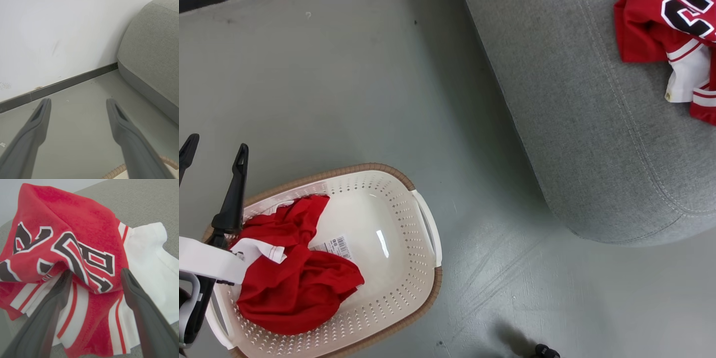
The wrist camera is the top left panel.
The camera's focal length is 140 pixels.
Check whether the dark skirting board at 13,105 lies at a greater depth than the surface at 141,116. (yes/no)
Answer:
No.
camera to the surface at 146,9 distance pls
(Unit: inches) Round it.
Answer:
17 inches.
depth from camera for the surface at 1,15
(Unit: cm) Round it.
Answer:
27 centimetres.
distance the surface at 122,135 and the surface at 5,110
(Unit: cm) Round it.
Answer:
47 centimetres.
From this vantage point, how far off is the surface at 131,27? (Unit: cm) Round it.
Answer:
48 centimetres.
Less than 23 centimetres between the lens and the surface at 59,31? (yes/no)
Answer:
No.
